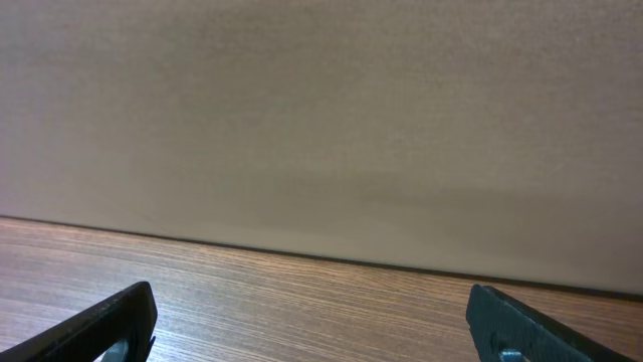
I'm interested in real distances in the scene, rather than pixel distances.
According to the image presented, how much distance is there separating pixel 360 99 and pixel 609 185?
0.605ft

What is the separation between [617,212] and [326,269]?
25.5 cm

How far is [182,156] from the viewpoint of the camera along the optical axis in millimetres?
289

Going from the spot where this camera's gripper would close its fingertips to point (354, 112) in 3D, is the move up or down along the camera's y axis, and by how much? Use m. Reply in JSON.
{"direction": "up", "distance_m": 0.081}

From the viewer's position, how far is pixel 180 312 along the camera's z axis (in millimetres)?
351

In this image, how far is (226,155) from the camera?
277 mm

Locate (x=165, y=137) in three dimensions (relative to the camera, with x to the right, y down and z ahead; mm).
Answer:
(-131, -37, 277)

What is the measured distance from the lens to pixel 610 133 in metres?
0.20

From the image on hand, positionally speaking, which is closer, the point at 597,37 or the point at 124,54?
the point at 597,37

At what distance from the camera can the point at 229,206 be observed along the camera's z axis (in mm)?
327

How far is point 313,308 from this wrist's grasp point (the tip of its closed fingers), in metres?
0.26

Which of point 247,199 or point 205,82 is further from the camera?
point 247,199

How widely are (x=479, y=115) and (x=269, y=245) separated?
10.00 inches

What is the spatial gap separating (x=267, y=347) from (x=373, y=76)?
27.2 centimetres

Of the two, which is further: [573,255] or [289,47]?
[573,255]

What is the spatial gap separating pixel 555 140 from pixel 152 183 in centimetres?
34.3

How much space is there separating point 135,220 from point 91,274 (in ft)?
0.28

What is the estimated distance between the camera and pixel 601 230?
0.26m

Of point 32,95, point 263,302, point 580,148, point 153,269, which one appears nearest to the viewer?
point 580,148

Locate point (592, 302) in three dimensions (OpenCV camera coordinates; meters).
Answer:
(0.262, 0.116, 0.308)

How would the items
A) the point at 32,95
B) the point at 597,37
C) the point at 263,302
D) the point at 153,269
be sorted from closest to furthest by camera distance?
1. the point at 597,37
2. the point at 32,95
3. the point at 263,302
4. the point at 153,269

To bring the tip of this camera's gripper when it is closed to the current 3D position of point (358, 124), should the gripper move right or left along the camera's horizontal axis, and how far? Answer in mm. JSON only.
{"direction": "right", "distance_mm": 28}

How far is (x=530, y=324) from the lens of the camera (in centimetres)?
7.0

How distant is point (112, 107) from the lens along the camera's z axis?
26.4 cm

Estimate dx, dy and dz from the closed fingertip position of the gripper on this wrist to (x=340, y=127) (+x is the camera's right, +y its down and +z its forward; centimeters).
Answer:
(1.6, -7.3, 13.9)

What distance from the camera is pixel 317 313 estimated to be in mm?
333

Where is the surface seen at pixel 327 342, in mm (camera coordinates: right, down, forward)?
(8, 159, 318)
